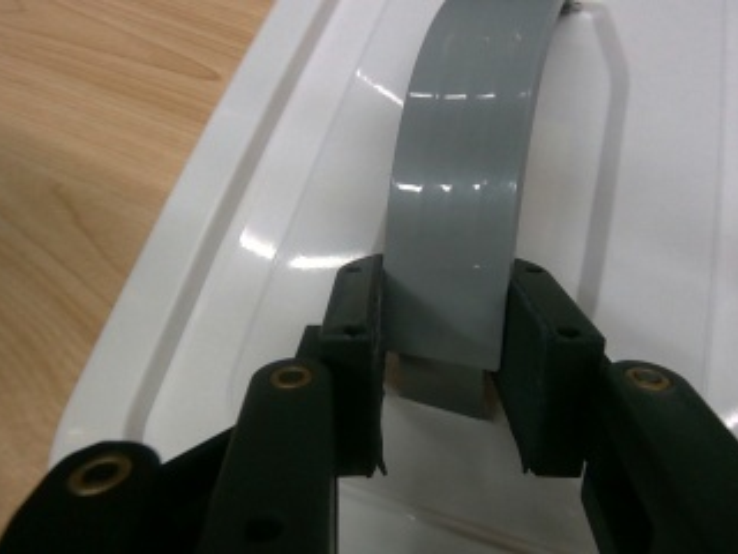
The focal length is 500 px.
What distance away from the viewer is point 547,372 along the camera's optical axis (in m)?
0.070

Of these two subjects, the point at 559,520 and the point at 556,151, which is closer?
the point at 559,520

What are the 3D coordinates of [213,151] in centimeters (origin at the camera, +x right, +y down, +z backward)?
(-4.4, -3.6, -14.5)

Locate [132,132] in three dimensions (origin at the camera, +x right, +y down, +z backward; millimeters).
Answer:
(-76, -46, -163)

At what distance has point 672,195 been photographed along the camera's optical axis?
12.7cm

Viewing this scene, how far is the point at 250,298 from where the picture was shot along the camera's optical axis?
135mm

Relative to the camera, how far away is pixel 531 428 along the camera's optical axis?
0.074 m

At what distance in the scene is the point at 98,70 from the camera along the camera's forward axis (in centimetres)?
17.6

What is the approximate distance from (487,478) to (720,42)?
0.447ft

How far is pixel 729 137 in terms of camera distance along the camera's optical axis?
0.129m

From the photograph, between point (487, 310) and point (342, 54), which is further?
point (342, 54)

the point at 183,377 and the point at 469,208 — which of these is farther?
the point at 183,377

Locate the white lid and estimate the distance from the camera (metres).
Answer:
(688, 231), 0.124 metres

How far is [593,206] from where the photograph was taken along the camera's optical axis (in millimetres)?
127

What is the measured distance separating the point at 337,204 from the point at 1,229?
104 millimetres

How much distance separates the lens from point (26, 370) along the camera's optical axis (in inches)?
5.40

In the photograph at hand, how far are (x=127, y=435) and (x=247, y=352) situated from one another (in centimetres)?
3.3

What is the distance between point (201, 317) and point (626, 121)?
0.412 feet
